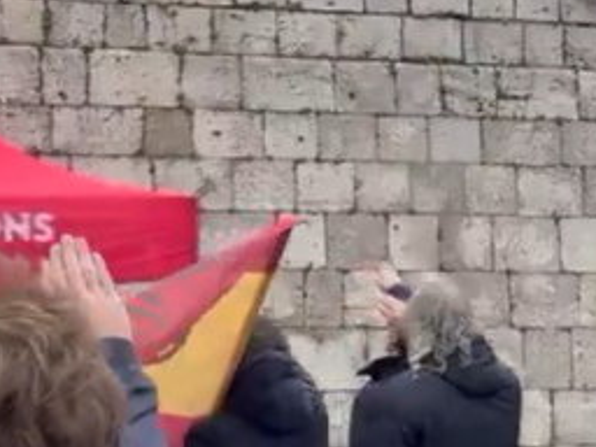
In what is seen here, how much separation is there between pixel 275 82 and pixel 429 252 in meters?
1.37

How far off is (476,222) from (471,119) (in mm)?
608

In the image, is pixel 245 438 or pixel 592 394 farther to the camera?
pixel 592 394

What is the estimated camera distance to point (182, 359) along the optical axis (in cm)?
469

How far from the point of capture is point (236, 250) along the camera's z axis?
4996mm

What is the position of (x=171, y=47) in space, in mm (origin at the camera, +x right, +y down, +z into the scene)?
(-705, -978, 10113)

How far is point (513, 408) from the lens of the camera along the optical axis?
5535 millimetres

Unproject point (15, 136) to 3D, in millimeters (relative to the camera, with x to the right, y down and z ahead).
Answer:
(-1510, -467, 9653)

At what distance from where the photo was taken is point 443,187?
10857 millimetres

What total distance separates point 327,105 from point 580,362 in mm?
2238

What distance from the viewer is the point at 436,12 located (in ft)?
35.8

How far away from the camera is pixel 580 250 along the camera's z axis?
36.9 ft

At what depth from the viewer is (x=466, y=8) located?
36.1ft

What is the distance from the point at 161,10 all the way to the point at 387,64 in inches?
56.9

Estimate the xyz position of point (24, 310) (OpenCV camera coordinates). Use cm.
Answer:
(-34, 11, 225)

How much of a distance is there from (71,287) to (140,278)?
3.96 metres

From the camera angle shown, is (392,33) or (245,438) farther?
(392,33)

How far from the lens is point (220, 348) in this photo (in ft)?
15.3

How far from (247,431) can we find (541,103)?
22.1 feet

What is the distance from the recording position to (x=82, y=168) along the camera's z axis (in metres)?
9.83
